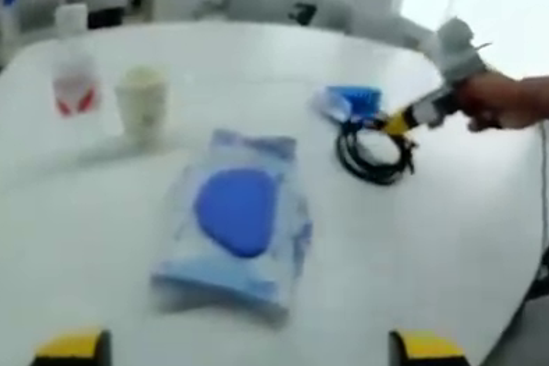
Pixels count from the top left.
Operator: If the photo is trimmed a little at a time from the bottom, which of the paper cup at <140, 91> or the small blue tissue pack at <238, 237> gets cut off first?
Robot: the small blue tissue pack
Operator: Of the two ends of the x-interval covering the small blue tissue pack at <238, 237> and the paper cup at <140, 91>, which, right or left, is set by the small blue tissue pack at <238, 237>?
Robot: right
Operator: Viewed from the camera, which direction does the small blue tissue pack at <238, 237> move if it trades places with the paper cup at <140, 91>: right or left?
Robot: left
